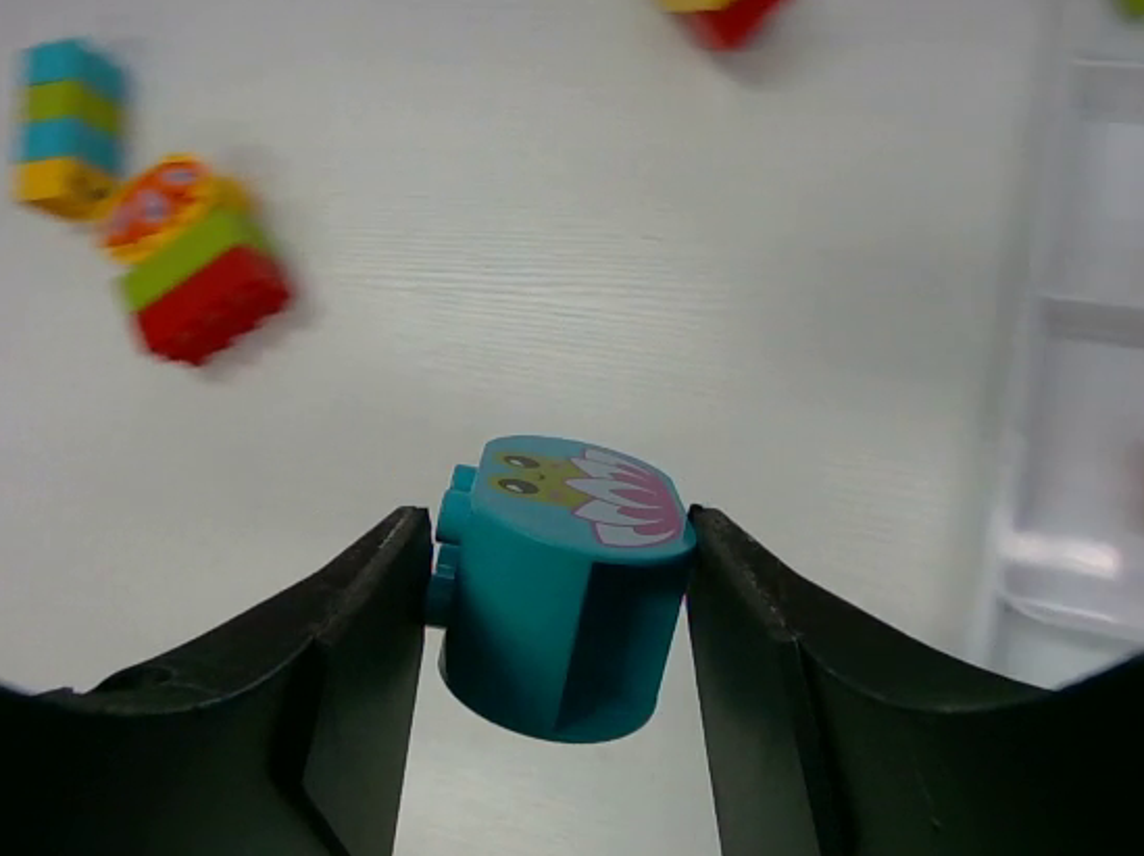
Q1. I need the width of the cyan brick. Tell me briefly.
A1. Just about 3.9 cm.

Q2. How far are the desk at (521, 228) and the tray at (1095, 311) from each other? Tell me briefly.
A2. About 21.3 cm apart.

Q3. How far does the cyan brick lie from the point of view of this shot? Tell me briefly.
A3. It's roughly 11.9 cm from the lens.

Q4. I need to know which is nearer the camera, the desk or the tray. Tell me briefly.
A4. The tray is closer to the camera.

